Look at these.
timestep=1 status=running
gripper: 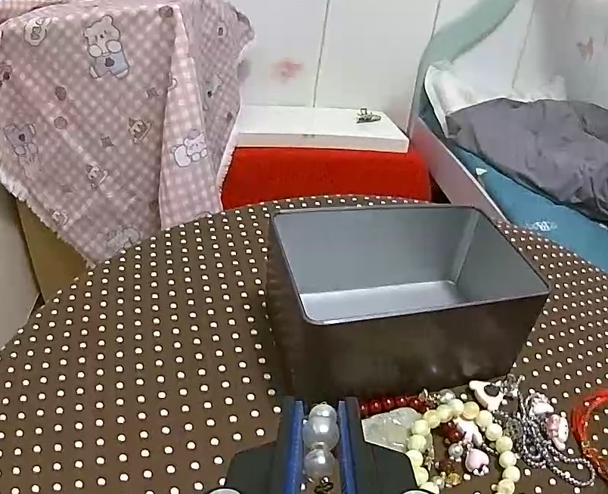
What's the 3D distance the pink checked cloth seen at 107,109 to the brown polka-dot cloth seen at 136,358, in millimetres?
roughly 766 millimeters
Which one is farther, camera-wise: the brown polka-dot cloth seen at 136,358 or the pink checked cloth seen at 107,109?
the pink checked cloth
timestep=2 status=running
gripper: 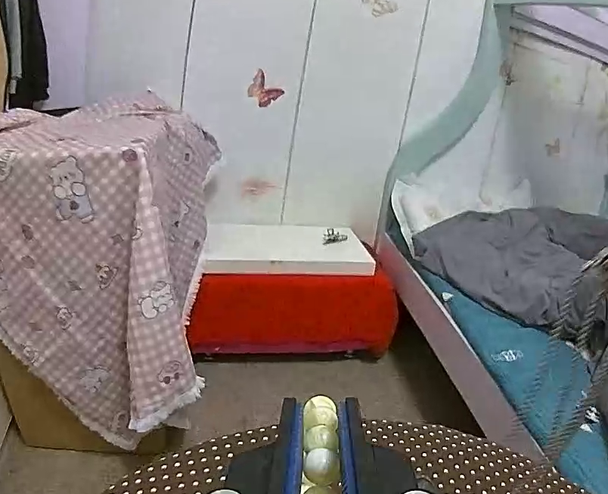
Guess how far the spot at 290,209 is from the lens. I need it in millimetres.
roughly 1702 millimeters
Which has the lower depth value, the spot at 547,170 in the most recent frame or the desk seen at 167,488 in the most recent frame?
the desk seen at 167,488 in the most recent frame
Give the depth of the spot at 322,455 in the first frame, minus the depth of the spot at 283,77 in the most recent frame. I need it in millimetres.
-1391 millimeters
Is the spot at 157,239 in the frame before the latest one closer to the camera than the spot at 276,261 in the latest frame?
yes
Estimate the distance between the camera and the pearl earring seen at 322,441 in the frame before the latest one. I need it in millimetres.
roughly 113 millimeters
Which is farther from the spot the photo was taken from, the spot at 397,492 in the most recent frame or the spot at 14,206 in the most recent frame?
the spot at 14,206 in the most recent frame
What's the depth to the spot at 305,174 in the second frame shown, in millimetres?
roughly 1661 millimeters
